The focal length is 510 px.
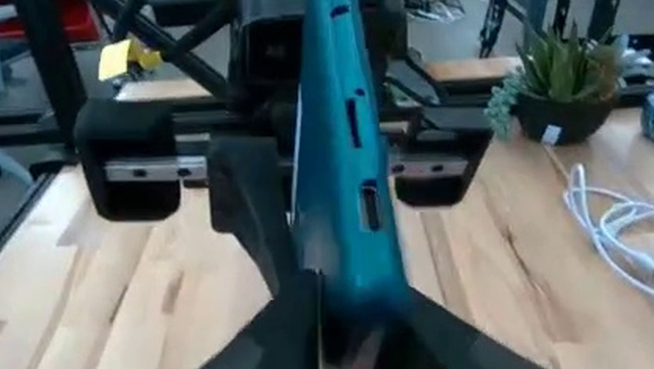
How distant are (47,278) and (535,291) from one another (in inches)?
15.51

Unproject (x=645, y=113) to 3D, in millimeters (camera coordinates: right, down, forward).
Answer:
(341, -75, 566)

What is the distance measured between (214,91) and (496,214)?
34.8cm

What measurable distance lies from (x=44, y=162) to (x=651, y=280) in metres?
0.610

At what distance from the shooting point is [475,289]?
388 millimetres

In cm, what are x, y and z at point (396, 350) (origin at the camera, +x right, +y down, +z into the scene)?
(1.1, 2.7, 8.3)

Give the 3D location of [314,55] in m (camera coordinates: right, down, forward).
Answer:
(-0.003, -0.026, 0.106)

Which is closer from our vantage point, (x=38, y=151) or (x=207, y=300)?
(x=207, y=300)

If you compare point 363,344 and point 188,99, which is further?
point 188,99

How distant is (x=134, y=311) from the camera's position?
0.382m

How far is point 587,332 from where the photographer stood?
350mm

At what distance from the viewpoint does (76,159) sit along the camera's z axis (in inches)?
22.85

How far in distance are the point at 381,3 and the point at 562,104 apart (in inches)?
15.34

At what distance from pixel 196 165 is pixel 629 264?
0.347 metres

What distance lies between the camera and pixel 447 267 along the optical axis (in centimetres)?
40.9

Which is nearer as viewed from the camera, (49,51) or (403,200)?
(403,200)

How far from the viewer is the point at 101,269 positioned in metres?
0.424

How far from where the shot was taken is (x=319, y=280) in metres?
0.097

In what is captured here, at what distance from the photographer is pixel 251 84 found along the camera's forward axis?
0.736ft

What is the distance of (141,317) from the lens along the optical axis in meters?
0.375

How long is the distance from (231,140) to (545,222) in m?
0.334

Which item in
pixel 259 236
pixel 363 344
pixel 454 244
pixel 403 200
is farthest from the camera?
pixel 454 244

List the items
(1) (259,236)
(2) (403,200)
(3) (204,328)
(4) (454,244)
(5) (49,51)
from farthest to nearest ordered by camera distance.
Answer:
1. (5) (49,51)
2. (4) (454,244)
3. (3) (204,328)
4. (2) (403,200)
5. (1) (259,236)
